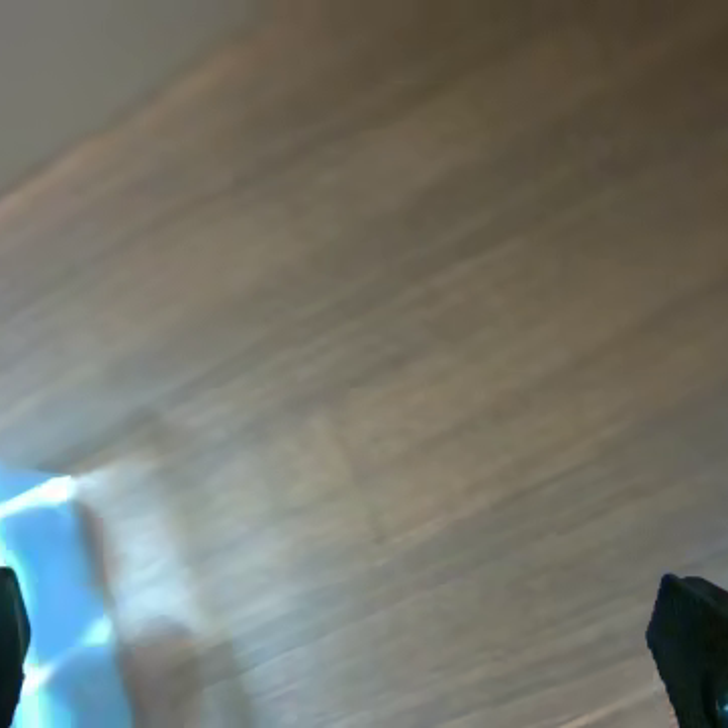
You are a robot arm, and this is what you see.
Please find the distance between the container seen at (19, 547) and the gripper's fingertips. Answer in centimetres. 33.8 cm from the fingertips.
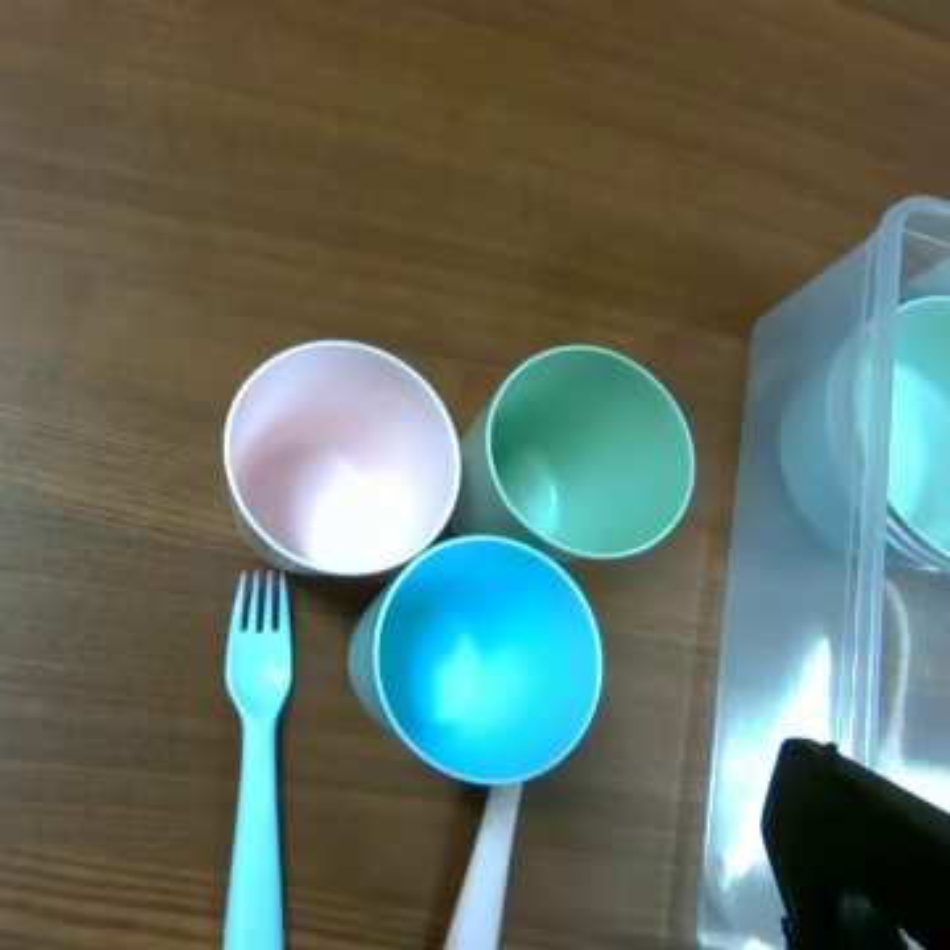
Please find the distance between the container seen at (792, 581) and the gripper's fingertips. Answer in centimetres. 30.0 cm from the fingertips.
